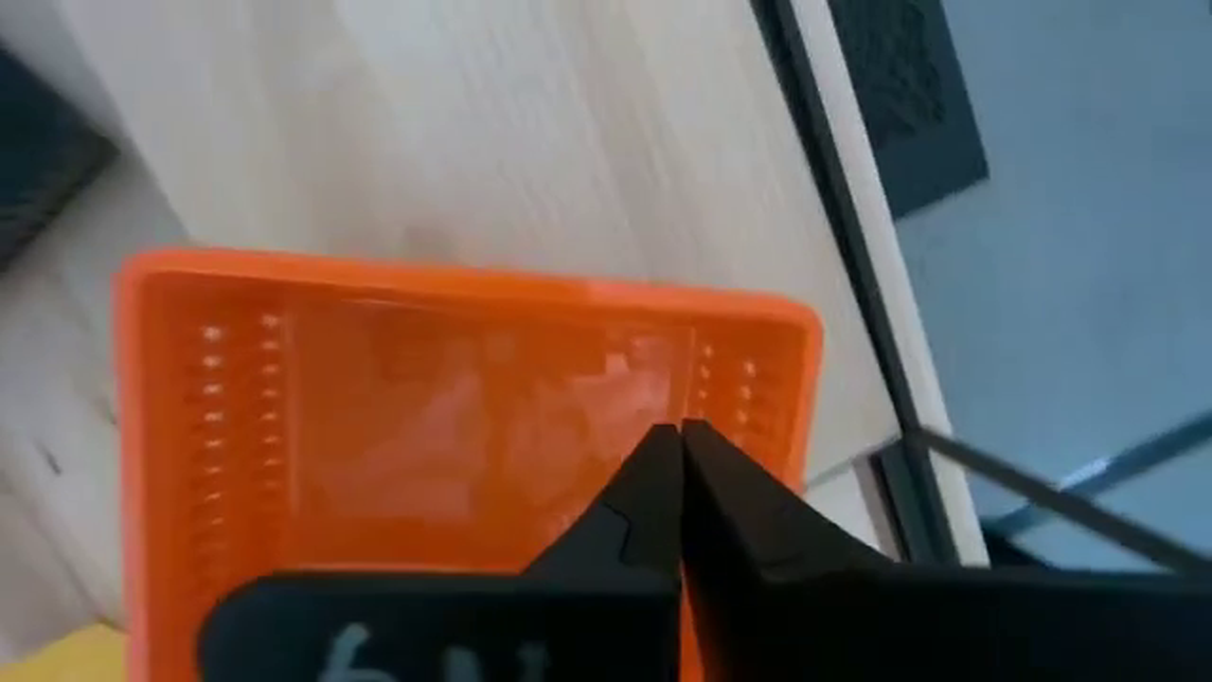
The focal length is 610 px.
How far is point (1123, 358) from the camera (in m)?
1.32
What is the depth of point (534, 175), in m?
0.20
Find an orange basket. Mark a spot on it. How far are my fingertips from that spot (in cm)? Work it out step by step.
Where the fingertips would meet: at (674, 446), depth ≈ 10.9 cm
Orange basket: at (389, 415), depth ≈ 19.5 cm
Forward = object depth - fingertip depth = 19.5 - 10.9 = 8.6 cm
Right of the fingertips ≈ -8.3 cm
Down from the fingertips ≈ 0.5 cm
Straight-line distance = √(forward² + right² + down²) = √(8.6² + (-8.3)² + 0.5²) = 12.0 cm
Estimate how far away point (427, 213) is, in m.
0.19
